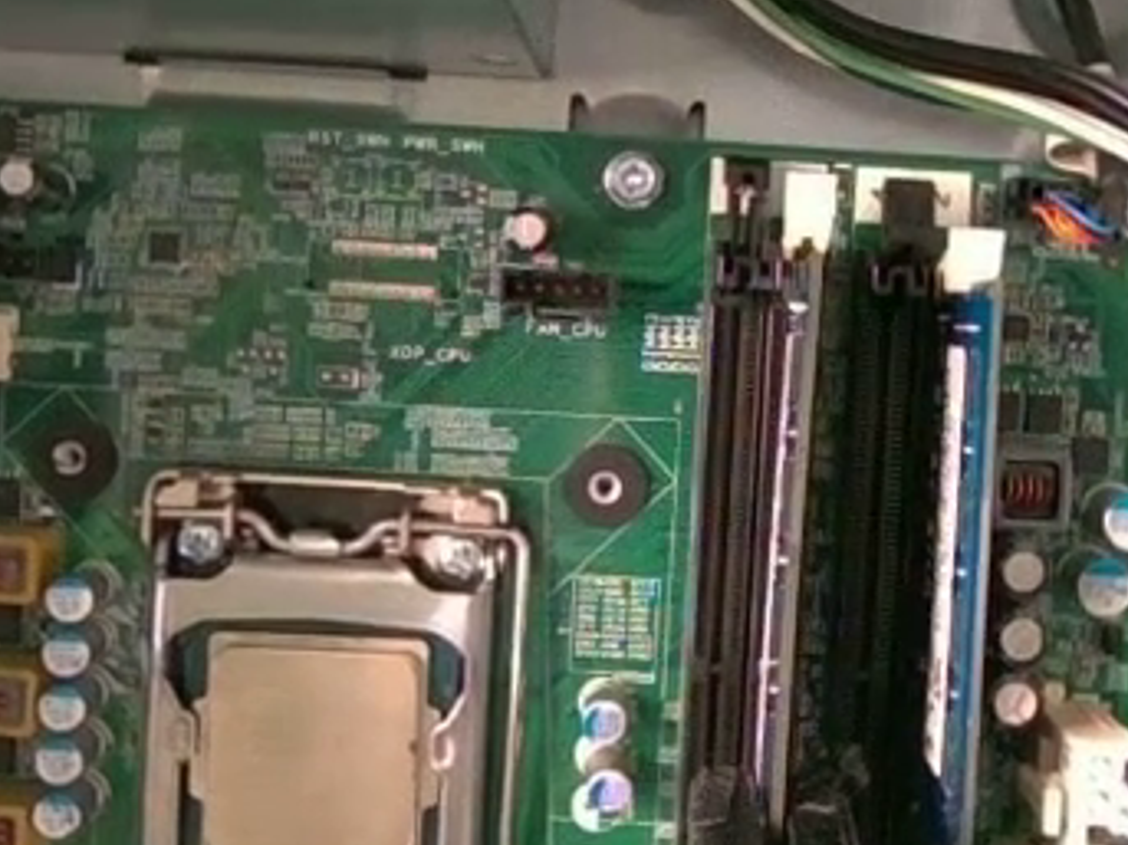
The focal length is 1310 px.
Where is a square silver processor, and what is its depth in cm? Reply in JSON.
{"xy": [307, 774], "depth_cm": 17.9}
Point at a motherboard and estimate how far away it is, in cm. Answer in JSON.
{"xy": [235, 544], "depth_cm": 18.0}
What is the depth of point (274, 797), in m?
0.18
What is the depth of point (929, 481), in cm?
17.1
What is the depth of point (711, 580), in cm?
18.2
